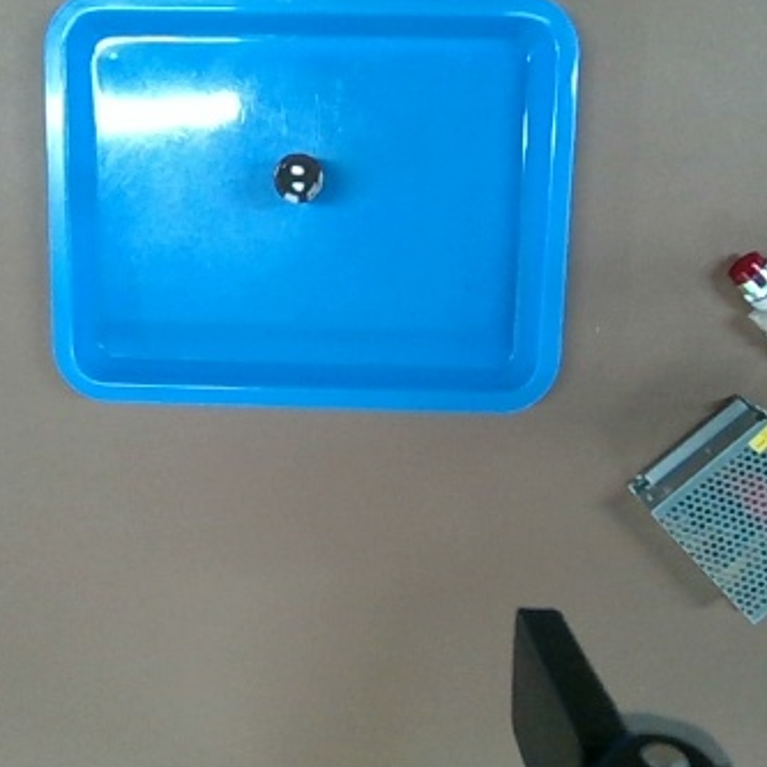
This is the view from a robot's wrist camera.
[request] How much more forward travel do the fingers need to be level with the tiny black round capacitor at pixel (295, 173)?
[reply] The axial distance from the jaws to the tiny black round capacitor at pixel (295, 173) is 39.4 cm.
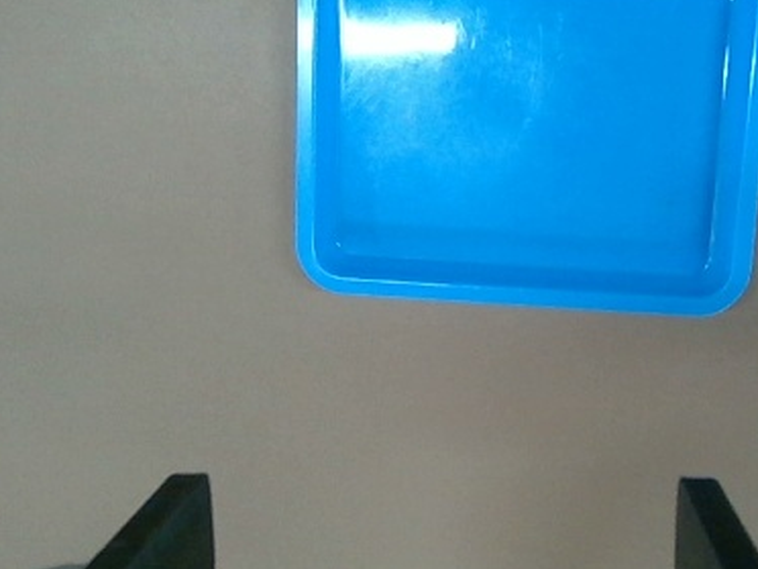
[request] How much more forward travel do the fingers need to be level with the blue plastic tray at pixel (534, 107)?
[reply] The axial distance from the jaws to the blue plastic tray at pixel (534, 107) is 43.4 cm.
